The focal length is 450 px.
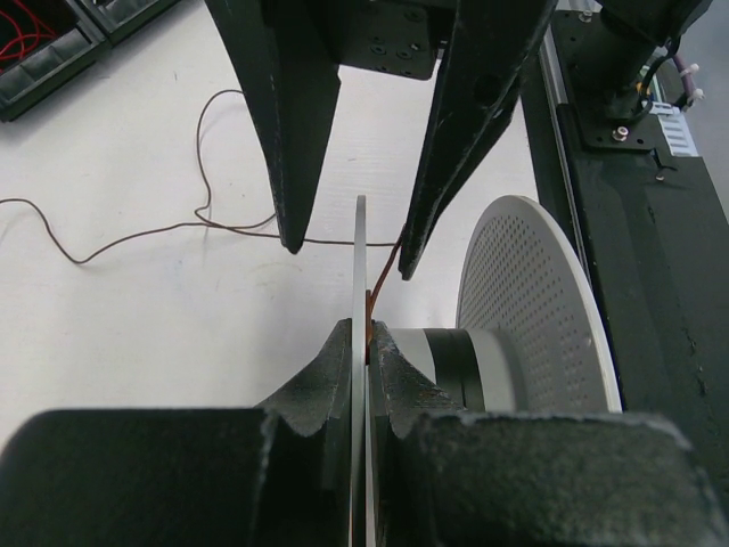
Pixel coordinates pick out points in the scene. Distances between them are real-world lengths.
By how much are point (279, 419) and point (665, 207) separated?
45.9 centimetres

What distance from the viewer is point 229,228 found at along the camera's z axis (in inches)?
14.33

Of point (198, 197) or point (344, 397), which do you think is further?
point (198, 197)

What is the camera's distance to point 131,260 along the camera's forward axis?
1.139 feet

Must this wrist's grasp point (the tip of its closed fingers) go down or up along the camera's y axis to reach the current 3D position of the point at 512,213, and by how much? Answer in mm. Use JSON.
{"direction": "up", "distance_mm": 44}

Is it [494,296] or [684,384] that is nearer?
[494,296]

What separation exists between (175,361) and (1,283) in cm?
15.0

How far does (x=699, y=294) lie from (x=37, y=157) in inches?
22.46

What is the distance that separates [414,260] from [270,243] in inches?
8.61

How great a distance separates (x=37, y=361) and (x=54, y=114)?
234 mm

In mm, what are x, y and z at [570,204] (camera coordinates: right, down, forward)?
(184, -69, 404)

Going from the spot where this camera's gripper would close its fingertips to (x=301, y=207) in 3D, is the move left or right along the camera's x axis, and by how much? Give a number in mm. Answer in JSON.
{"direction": "left", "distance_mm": 24}

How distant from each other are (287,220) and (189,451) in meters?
0.141

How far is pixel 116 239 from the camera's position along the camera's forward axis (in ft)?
1.159

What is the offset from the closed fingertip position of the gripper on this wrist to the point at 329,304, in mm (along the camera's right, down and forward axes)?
(-27, 1, 192)

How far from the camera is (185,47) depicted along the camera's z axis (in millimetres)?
450

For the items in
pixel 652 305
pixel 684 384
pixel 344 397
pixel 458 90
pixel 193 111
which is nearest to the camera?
pixel 344 397

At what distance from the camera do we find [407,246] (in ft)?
0.531

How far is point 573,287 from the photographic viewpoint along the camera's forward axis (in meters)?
0.137

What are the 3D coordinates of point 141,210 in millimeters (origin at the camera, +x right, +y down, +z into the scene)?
(-186, -58, 367)

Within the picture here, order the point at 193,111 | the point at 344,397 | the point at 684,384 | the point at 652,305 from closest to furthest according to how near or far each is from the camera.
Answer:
the point at 344,397 → the point at 684,384 → the point at 652,305 → the point at 193,111

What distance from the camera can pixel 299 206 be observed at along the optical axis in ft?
0.562

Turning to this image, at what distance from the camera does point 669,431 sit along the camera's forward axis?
3.3 centimetres

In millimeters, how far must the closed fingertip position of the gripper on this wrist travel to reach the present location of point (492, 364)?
62

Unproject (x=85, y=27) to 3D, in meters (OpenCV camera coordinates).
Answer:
(-0.250, -0.225, 0.393)

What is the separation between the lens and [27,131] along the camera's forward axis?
39.2 centimetres

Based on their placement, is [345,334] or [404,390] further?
[345,334]
